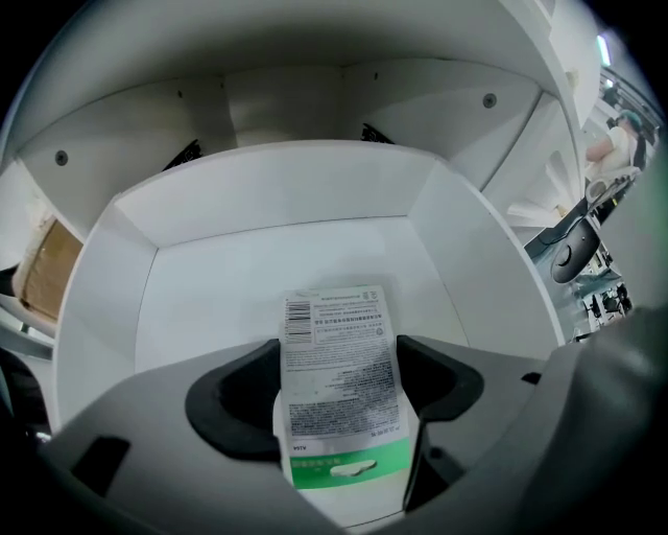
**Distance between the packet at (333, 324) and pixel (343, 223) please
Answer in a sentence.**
I'd say 11.9 centimetres.

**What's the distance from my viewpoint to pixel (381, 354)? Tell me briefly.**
9.5 centimetres, roughly.

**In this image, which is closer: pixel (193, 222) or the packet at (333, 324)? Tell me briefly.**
The packet at (333, 324), by the look of it.

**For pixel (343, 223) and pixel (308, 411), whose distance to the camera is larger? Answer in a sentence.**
Pixel (343, 223) sits farther back.

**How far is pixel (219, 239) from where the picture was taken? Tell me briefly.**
15.5 centimetres from the camera.

